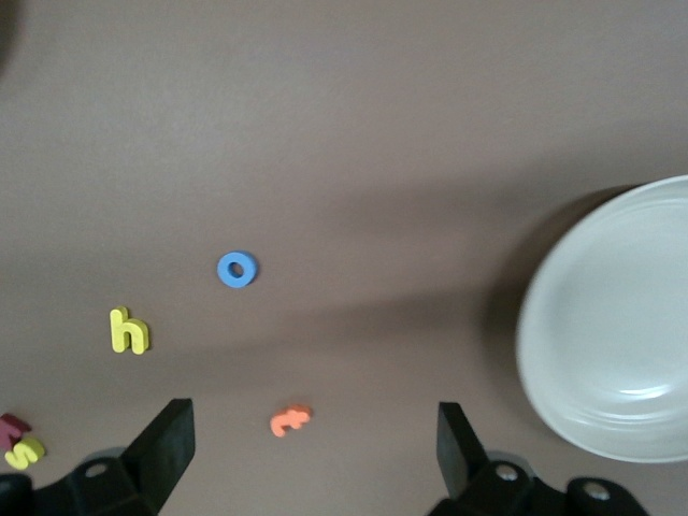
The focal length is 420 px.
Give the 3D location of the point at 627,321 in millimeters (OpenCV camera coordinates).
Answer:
(193, 43, 283)

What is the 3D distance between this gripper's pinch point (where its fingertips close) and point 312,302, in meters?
0.136

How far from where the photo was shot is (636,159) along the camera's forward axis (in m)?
0.263

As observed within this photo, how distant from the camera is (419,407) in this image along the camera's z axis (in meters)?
0.313

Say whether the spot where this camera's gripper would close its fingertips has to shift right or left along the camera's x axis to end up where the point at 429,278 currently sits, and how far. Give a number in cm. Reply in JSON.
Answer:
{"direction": "right", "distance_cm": 6.8}

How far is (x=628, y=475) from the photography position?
0.320m

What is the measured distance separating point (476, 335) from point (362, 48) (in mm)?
206

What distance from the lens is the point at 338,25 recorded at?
251mm

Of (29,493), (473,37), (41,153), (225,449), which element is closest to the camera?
(29,493)

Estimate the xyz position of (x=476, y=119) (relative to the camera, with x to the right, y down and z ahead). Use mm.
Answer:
(82, -88, 261)

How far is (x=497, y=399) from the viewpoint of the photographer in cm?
30.8

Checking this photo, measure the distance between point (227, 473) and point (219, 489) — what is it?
18 millimetres

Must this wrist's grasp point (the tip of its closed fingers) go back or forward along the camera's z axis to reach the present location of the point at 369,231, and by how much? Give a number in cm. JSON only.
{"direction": "forward", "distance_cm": 11.8}

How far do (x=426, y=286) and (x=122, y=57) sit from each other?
0.247 metres

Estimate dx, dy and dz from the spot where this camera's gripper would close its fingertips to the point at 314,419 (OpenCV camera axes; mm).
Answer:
(-14, 63, 155)

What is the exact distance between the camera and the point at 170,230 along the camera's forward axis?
0.940 feet

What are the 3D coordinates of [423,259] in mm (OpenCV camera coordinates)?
(52, 0, 284)

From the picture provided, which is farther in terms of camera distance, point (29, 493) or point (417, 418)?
point (417, 418)

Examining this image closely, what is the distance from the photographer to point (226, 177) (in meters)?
0.276

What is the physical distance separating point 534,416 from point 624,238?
0.144m

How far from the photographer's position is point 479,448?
0.117 metres

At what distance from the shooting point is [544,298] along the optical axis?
0.273 meters

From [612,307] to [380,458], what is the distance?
20.3 cm

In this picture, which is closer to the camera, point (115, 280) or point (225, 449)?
point (115, 280)

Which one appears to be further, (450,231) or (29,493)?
(450,231)

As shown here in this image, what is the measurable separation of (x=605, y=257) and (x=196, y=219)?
275mm

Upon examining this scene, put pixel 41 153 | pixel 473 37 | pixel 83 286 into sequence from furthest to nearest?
1. pixel 83 286
2. pixel 41 153
3. pixel 473 37
